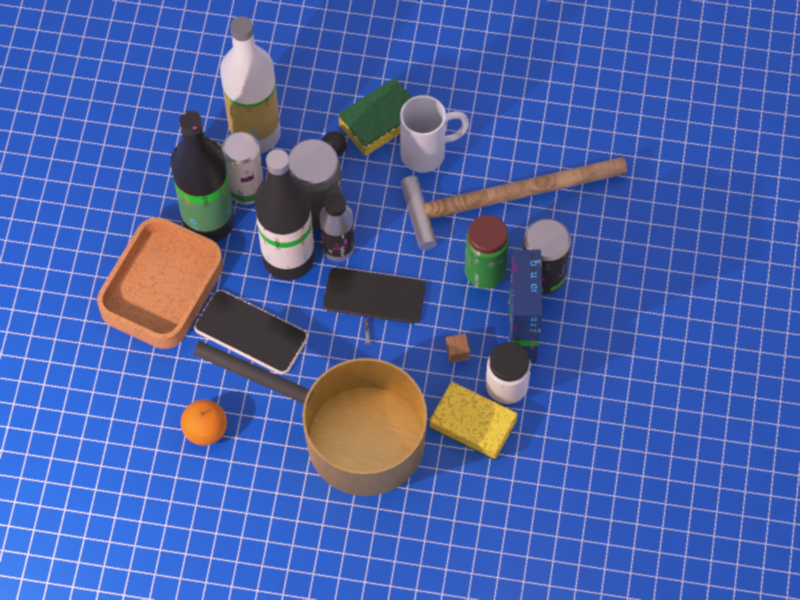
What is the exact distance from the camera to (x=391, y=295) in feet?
10.664

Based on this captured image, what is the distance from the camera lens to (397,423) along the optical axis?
3.172 metres

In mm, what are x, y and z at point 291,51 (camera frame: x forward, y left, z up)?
(3431, 165, 378)

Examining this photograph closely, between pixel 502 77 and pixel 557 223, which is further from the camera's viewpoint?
pixel 502 77

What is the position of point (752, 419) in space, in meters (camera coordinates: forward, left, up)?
(3.177, -0.496, -0.168)

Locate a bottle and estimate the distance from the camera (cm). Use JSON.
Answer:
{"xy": [250, 87], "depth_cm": 318.4}

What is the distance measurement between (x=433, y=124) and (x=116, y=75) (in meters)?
0.493

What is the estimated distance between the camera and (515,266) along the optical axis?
3.092 meters

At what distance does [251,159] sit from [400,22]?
395 mm

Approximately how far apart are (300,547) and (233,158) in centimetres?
55.9

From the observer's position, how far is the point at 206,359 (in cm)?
309.6

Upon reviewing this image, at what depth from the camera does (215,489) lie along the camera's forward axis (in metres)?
3.137

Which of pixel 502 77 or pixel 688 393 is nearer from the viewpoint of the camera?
pixel 688 393

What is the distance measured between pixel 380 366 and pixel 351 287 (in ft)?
0.578

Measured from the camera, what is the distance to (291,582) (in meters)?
3.081

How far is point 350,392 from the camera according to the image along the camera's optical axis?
10.474ft

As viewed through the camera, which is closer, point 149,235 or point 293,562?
point 293,562

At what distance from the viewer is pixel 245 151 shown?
10.522 ft
